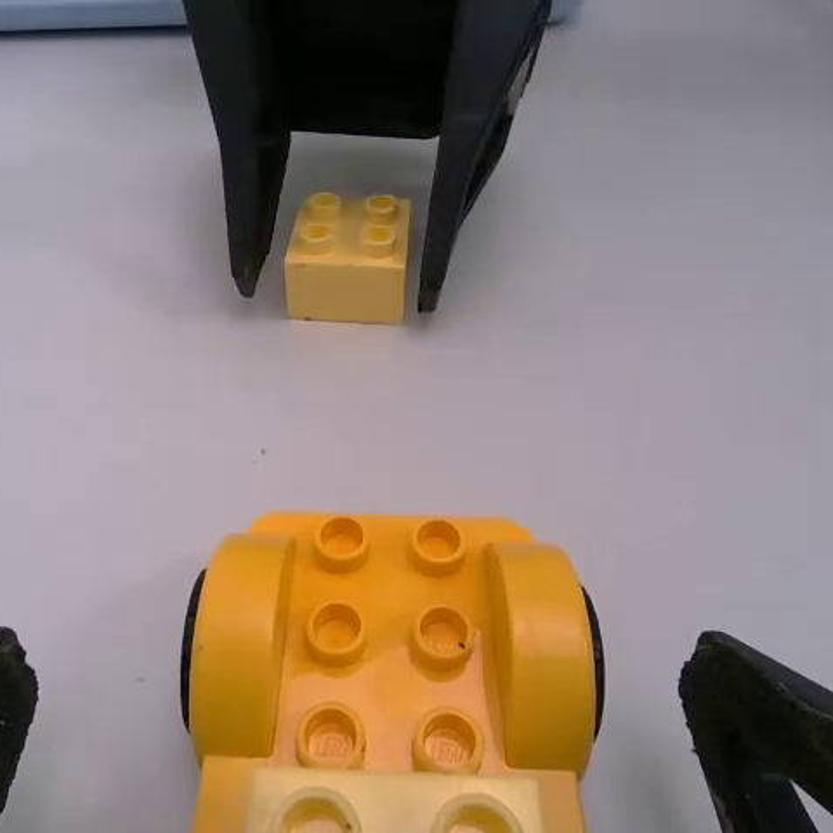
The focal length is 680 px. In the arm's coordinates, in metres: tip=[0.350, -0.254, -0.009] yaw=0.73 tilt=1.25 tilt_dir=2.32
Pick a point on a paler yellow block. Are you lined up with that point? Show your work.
Paler yellow block: pixel (396, 804)
Where the gripper would land if lowered straight down: (355, 682)
Offset right in the image ≈ 0.005 m
Offset up in the image ≈ -0.021 m
Image right, in the arm's axes = (cos(yaw), sin(yaw)) = (cos(0.73), sin(0.73)) = (0.745, 0.667)
Image up, in the arm's axes = (-sin(yaw), cos(yaw)) = (-0.667, 0.745)
Move = offset right × image right + offset up × image up = 0.005 × (0.745, 0.667) + (-0.021) × (-0.667, 0.745) = (0.018, -0.012) m
New position = tip + move = (0.350, -0.254) + (0.018, -0.012) = (0.368, -0.266) m
Length of the move = √(0.018² + (-0.012)²) = 0.022 m
Lined up (within 0.02 m)? 0.022 ≥ 0.02, so no
